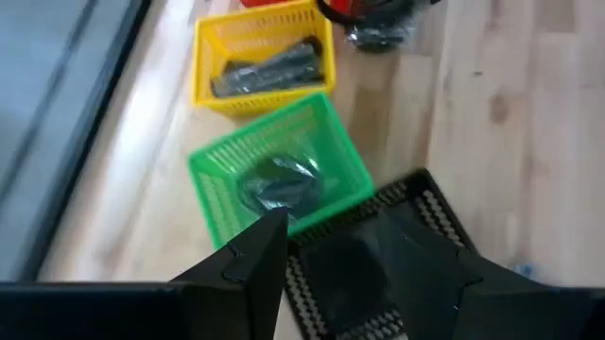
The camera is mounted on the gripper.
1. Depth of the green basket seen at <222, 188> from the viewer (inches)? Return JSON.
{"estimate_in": 13.0}
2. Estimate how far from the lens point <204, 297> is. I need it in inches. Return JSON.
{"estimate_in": 1.6}
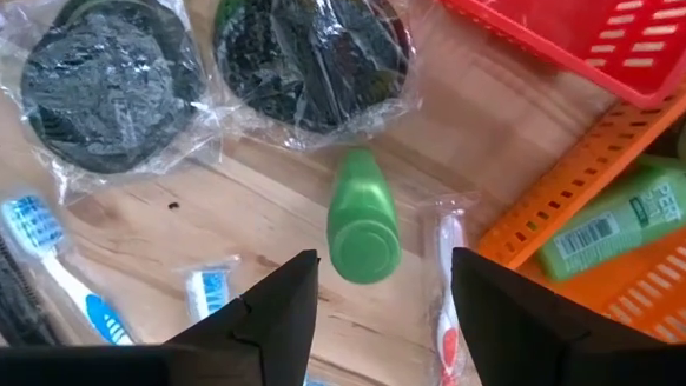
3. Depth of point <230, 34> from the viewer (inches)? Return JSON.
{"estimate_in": 7.1}
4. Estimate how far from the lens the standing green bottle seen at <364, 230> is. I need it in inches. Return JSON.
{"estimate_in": 4.6}
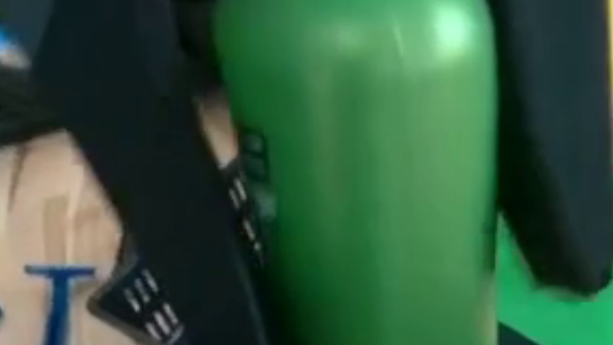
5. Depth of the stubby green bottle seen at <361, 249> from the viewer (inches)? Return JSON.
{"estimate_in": 2.6}
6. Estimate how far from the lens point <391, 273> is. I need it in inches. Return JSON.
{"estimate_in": 2.6}
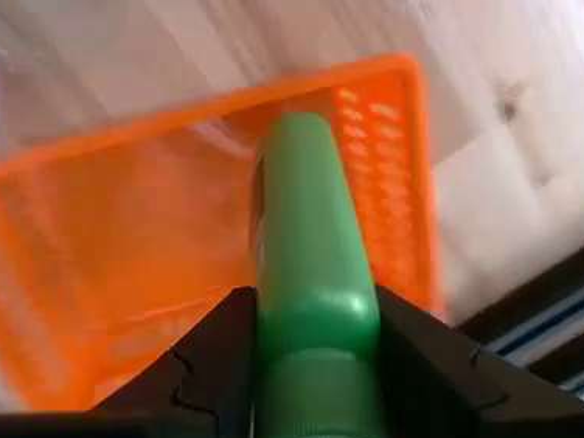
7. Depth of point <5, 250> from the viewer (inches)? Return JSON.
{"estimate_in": 7.8}
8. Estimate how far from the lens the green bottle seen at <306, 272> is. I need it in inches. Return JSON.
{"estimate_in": 3.5}
